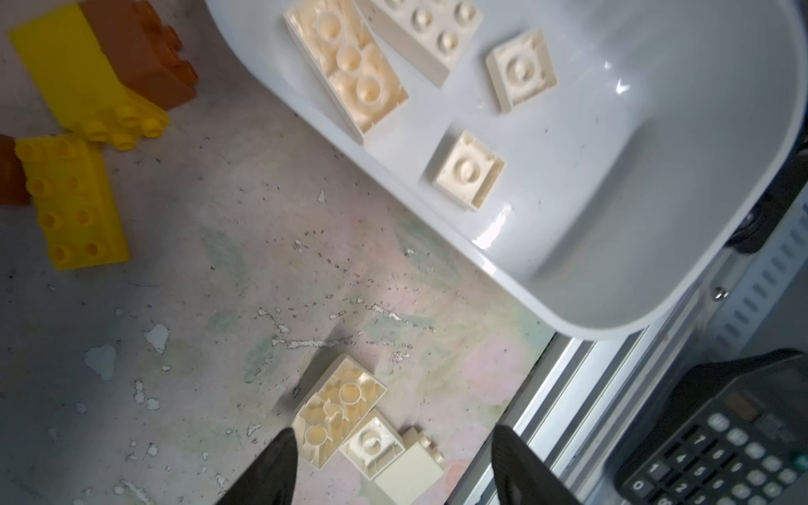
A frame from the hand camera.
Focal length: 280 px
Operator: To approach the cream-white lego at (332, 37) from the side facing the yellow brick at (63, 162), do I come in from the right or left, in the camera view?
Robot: Left.
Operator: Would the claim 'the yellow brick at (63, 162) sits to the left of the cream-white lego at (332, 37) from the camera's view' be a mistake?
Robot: No.
